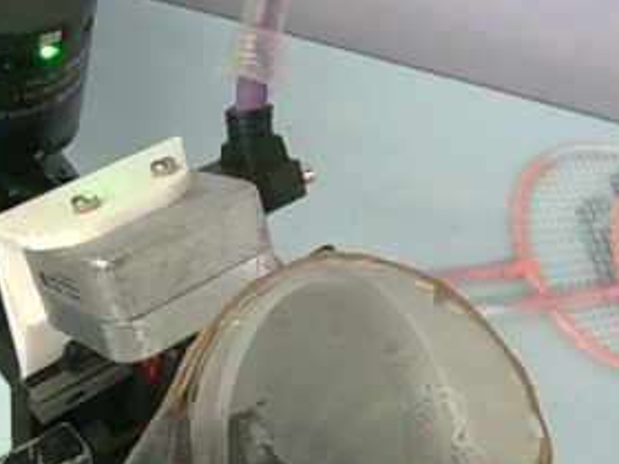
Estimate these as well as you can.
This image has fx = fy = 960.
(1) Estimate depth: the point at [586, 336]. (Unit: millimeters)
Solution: 719 mm.
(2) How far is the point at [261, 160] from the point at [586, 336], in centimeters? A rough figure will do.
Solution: 56 cm.
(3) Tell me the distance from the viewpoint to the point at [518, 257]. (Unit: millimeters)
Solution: 729 mm.
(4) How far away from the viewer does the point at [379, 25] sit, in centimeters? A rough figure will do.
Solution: 80 cm.
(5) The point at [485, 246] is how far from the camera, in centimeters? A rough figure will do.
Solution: 73 cm.
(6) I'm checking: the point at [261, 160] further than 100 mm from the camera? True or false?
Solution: True.
